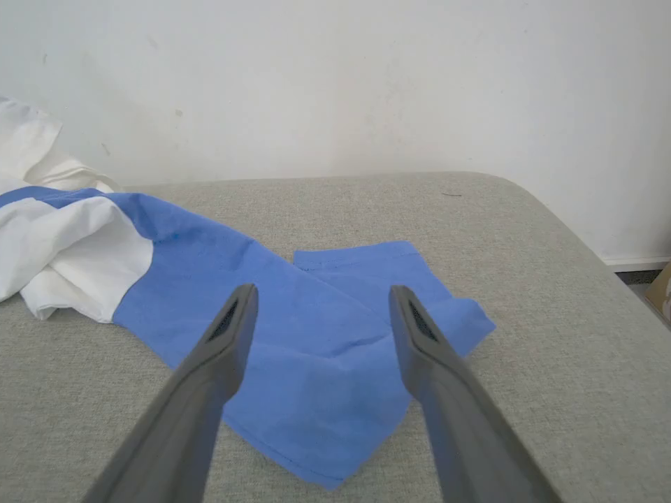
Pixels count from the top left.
Operator: Compare the depth of pixel (528, 327) and pixel (309, 119); which is closer to the camera?
a: pixel (309, 119) b: pixel (528, 327)
Robot: b
Operator: Tell me the distance between the camera and pixel (531, 61).
a: 0.468 meters b: 2.180 meters c: 0.217 meters d: 1.010 meters
Robot: a
Operator: State how much farther from the camera pixel (599, 238) is than pixel (332, 443).
a: 1.565 meters b: 0.925 meters c: 0.547 meters d: 0.323 meters
Robot: c
Operator: For pixel (316, 65) and pixel (423, 385), whose distance to the camera is larger?
a: pixel (423, 385) b: pixel (316, 65)
Robot: b
